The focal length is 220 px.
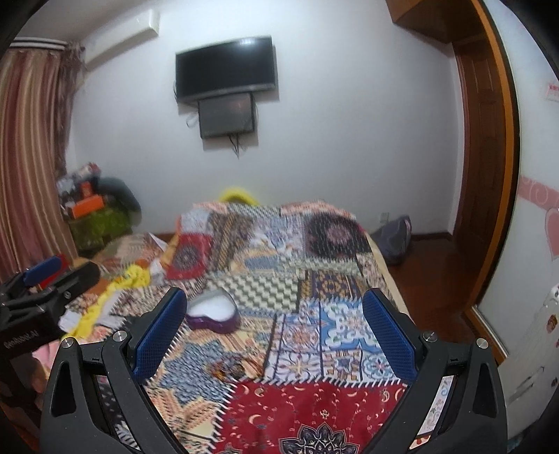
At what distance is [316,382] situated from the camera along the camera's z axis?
0.739 feet

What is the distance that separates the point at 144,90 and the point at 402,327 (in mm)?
2022

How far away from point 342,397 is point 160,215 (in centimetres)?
186.2

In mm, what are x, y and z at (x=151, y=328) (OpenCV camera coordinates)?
(-52, 42, 75)

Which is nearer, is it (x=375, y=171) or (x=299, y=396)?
(x=299, y=396)

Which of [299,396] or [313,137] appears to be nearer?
[299,396]

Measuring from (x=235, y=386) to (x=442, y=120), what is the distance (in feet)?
7.231

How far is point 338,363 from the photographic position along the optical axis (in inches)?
10.15

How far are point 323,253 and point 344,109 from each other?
3.870 feet

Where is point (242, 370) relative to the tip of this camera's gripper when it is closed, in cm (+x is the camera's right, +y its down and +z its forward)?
(-4.5, 16.4, 13.3)

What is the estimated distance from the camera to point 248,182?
159.1 centimetres

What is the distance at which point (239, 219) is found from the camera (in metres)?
0.899

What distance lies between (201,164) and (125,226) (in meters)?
0.907

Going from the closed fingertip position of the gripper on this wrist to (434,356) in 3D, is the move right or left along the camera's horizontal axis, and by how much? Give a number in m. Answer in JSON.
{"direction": "right", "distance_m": 0.060}

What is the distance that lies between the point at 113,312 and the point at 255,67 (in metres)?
1.564

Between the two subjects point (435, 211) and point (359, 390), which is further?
point (435, 211)

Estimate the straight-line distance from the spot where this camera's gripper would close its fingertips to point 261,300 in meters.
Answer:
0.322

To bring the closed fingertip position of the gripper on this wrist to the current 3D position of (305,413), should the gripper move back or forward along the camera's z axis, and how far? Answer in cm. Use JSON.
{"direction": "forward", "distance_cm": 5.0}

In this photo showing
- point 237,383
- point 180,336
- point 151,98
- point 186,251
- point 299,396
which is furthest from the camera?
point 151,98

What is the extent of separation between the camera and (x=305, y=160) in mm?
1511

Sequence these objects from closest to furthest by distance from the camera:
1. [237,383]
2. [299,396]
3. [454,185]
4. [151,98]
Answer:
1. [299,396]
2. [237,383]
3. [151,98]
4. [454,185]

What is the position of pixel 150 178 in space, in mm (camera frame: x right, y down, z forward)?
(-1030, -442, 1563)

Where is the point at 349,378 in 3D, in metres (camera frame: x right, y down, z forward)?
(0.109, 0.211, 0.241)

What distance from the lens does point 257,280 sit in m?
0.485

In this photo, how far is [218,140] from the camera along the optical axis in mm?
1460

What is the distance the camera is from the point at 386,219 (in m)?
1.686

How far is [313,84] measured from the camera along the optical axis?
4.180 ft
